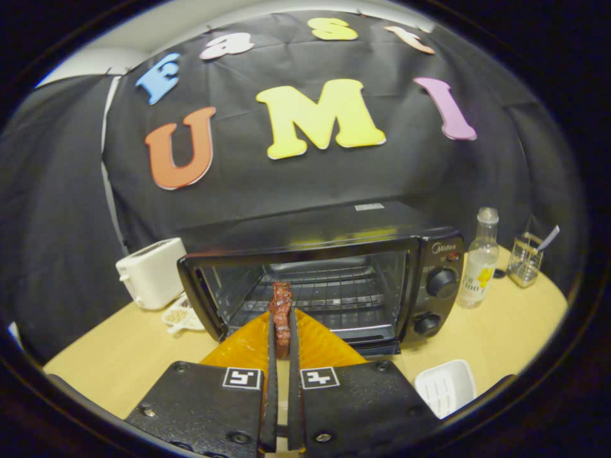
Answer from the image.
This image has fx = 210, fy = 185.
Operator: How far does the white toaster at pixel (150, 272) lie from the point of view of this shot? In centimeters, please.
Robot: I'd say 41.2 centimeters.
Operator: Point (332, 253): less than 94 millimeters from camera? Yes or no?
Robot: No
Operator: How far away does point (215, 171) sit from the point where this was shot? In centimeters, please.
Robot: It's about 55.9 centimeters away.
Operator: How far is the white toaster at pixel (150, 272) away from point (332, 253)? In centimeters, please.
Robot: 48.5 centimeters
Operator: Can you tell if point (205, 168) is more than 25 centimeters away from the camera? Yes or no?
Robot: Yes
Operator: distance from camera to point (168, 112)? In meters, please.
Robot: I'd say 0.493 meters.
